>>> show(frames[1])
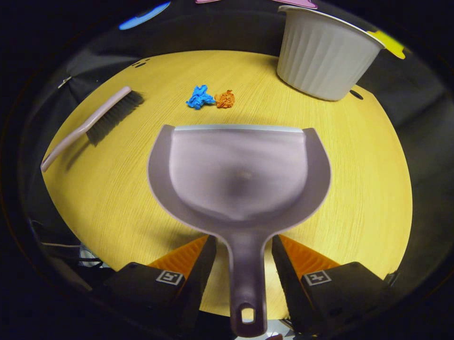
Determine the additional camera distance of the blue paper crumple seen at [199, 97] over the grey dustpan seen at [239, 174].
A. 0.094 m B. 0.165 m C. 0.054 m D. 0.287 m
C
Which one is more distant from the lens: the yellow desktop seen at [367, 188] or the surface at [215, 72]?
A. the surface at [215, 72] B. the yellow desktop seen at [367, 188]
A
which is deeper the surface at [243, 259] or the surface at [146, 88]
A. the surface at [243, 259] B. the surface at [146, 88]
B
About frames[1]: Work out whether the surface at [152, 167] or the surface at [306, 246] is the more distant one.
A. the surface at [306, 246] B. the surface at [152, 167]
B
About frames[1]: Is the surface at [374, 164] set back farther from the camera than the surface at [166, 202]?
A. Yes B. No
A
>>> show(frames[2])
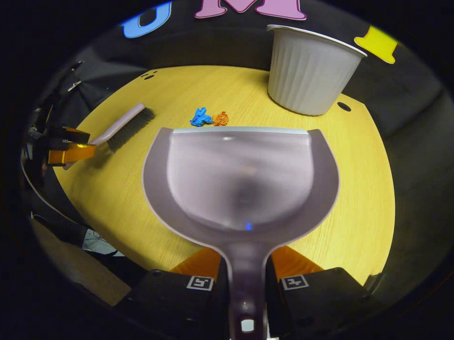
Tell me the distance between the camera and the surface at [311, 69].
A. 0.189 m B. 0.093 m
A
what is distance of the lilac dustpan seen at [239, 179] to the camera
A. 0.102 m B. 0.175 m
B
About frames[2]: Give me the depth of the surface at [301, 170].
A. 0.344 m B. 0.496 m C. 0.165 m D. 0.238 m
C
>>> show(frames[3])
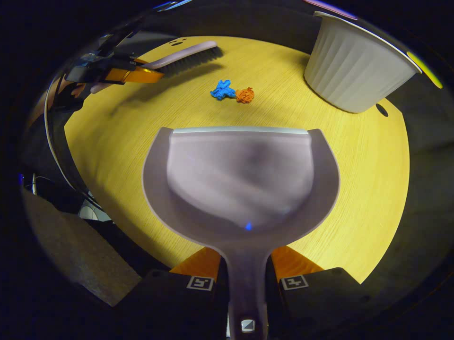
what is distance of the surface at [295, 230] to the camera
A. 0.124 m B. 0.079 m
A
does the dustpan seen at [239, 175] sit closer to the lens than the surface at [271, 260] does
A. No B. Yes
A
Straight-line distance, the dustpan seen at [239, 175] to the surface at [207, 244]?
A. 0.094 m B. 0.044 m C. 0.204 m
A
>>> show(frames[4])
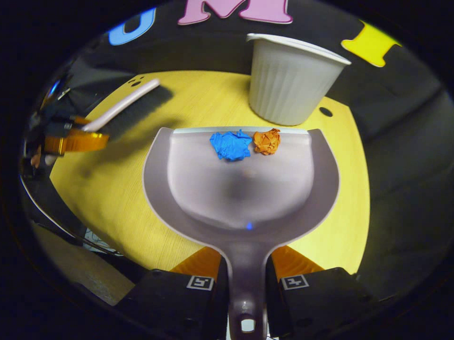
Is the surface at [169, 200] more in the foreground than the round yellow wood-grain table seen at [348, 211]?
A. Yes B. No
A
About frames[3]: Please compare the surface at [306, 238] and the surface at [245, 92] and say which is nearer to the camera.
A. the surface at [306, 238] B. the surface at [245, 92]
A
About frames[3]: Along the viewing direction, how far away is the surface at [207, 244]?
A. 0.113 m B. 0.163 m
A
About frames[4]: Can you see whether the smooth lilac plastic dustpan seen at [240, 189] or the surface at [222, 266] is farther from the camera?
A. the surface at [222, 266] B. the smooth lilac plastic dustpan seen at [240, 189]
B
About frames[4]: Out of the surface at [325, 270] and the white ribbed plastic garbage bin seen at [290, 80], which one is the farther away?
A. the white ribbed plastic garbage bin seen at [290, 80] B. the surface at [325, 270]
A
